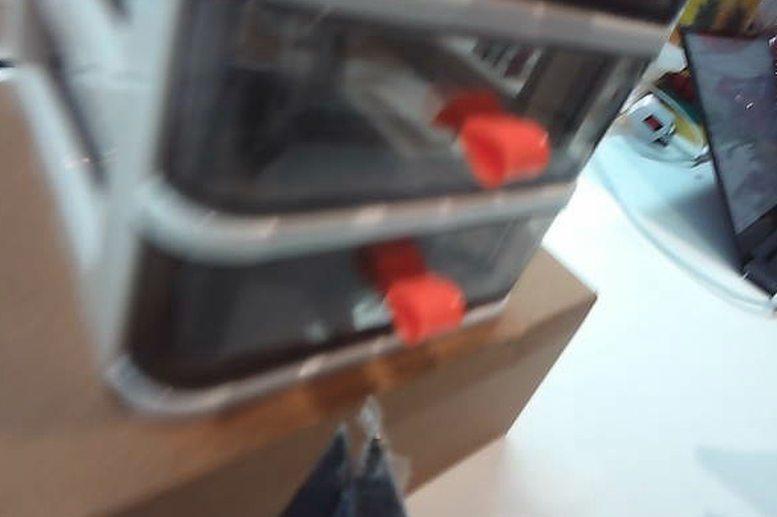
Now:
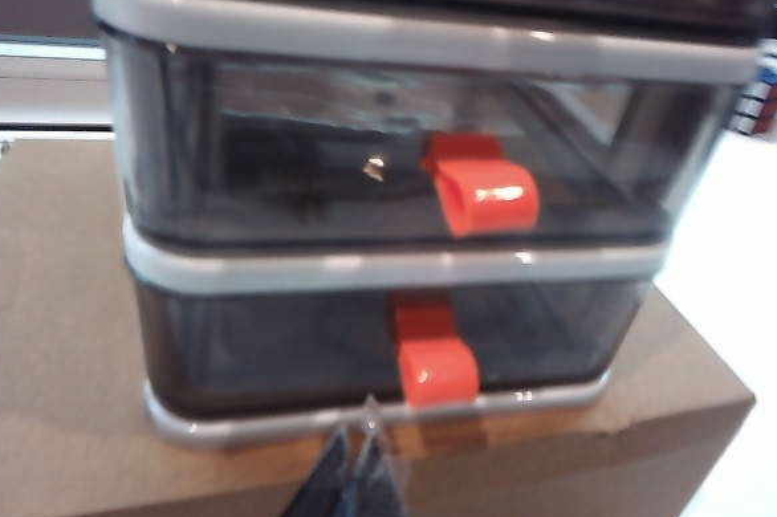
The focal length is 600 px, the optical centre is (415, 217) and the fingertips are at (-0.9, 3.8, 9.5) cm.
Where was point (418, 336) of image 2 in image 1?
[402, 278]
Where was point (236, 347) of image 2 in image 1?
[251, 311]
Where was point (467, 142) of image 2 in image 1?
[480, 100]
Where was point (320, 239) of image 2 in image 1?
[349, 195]
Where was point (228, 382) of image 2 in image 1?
[239, 346]
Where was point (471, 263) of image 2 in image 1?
[459, 209]
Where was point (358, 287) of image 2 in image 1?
[377, 239]
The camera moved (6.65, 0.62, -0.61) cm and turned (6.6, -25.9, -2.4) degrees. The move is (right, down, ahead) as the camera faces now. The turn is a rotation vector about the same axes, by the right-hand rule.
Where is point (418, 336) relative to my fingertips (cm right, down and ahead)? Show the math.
Same point in image 1: (402, 278)
Lens distortion: small
Corrected for the turn = (402, 278) rotated by (-6.6, 25.9, 2.4) degrees = (689, 366)
Shift in x = 689 - 418 = 271 px
Pixels from centre = 689 - 415 = 274 px
Depth = (focal length * move right - pixels from centre * move ahead) / shift = (600 * 6.65 - 274 * (-0.61)) / 271 = (3990 - (-167.14)) / 271 = 4157.14 / 271 = 15.3 cm
Right of the camera = (x - centre x) * depth / focal length = (418 - 415) * 15.3 / 600 = 0.1 cm
Down from the camera = (y - centre y) * depth / focal length = (336 - 217) * 15.3 / 600 = 3.0 cm
From the fingertips = (right, down, depth) - fingertips = (0.1, 3.0, 15.3) - (-0.9, 3.8, 9.5) = (1.0, -0.8, 5.8) cm
Between the fingers? no
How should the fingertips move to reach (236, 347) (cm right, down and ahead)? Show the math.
Same point in image 1: (251, 311)
Lens distortion: small
Corrected for the turn = (251, 311) rotated by (-6.6, 25.9, 2.4) degrees = (522, 381)
Shift in x = 522 - 236 = 286 px
Pixels from centre = 522 - 415 = 107 px
Depth = (focal length * move right - pixels from centre * move ahead) / shift = (600 * 6.65 - 107 * (-0.61)) / 286 = (3990 - (-65.27)) / 286 = 4055.27 / 286 = 14.2 cm
Right of the camera = (x - centre x) * depth / focal length = (236 - 415) * 14.2 / 600 = -4.2 cm
Down from the camera = (y - centre y) * depth / focal length = (347 - 217) * 14.2 / 600 = 3.1 cm
From the fingertips = (right, down, depth) - fingertips = (-4.2, 3.1, 14.2) - (-0.9, 3.8, 9.5) = (-3.3, -0.7, 4.7) cm
Between the fingers? no
